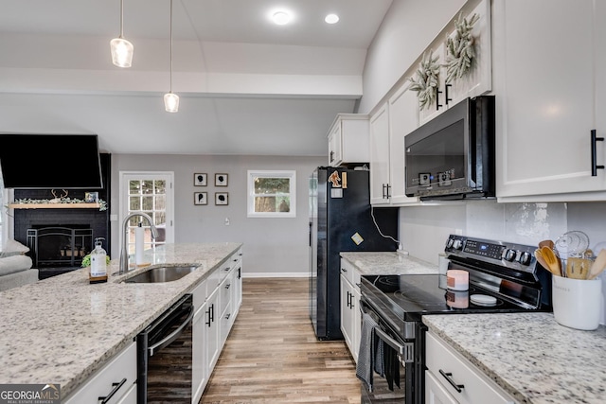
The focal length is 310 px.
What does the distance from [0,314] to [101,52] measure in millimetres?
3152

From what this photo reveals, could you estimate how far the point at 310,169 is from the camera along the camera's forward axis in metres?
5.63

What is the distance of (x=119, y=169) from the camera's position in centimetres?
547

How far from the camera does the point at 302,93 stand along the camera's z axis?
142 inches

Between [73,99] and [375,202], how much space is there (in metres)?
4.14

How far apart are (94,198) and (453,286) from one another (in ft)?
19.2

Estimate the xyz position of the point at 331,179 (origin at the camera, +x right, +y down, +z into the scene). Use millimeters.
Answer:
(275, -216, 2928)

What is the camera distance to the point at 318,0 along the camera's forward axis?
2.62 metres

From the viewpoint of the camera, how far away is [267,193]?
568cm

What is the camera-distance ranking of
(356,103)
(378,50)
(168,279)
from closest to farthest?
1. (168,279)
2. (378,50)
3. (356,103)

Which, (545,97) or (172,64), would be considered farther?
(172,64)

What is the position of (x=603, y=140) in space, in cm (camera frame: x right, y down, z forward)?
(79, -16, 81)

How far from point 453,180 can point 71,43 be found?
402 cm

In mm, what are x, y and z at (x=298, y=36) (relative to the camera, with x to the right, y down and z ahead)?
(-44, -1727, 3209)

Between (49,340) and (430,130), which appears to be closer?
(49,340)

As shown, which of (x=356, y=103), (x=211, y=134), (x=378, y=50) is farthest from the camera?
(x=211, y=134)

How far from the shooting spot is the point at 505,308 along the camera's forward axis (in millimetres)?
1276

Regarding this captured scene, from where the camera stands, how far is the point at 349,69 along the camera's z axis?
3.60 m

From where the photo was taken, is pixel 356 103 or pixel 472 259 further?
pixel 356 103

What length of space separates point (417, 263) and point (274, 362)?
143cm

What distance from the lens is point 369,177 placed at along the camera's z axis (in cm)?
297

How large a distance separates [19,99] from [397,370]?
5407 millimetres

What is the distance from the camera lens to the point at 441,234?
7.41ft
